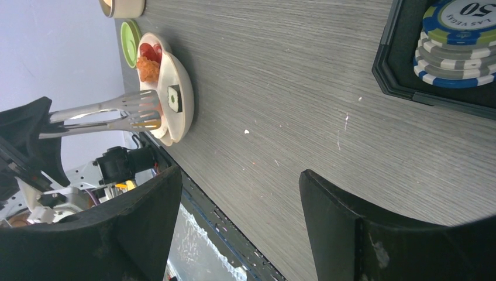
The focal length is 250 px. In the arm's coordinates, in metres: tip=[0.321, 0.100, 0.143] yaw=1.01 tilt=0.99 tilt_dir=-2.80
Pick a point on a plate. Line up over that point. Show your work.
Plate: pixel (182, 71)
Where the gripper would land: (353, 132)
Gap right in the image ≈ -0.285 m
Gap up in the image ≈ 0.043 m
Image right, in the arm's axes = (cos(yaw), sin(yaw)) = (cos(1.01), sin(1.01)) = (0.532, 0.847)
Image up, in the arm's axes = (-sin(yaw), cos(yaw)) = (-0.847, 0.532)
Move = gap right × image right + gap up × image up = -0.285 × (0.532, 0.847) + 0.043 × (-0.847, 0.532) = (-0.188, -0.219) m
New position = tip + move = (0.321, 0.100) + (-0.188, -0.219) = (0.133, -0.119) m
Length of the move = √((-0.188)² + (-0.219)²) = 0.289 m
Lined up to begin with (within 0.02 m)? 0.289 ≥ 0.02, so no
